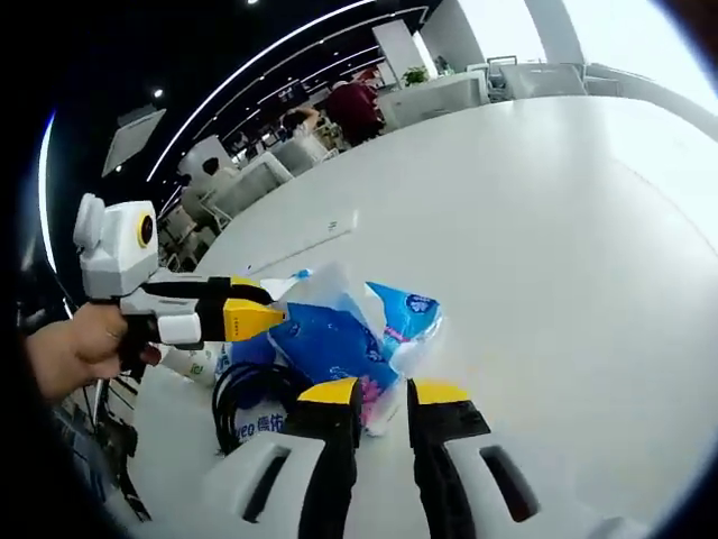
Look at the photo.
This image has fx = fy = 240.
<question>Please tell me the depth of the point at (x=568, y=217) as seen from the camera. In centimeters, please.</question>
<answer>The depth is 21.0 centimeters.</answer>
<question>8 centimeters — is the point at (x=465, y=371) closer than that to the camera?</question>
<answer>no</answer>
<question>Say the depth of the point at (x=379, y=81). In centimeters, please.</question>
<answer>Somewhere near 348.7 centimeters.</answer>
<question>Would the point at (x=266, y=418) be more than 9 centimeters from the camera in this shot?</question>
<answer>yes</answer>
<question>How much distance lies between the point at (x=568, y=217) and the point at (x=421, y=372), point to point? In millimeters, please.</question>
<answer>They're about 244 millimeters apart.</answer>
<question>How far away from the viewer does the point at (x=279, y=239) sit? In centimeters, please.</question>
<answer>It's 48.5 centimeters away.</answer>
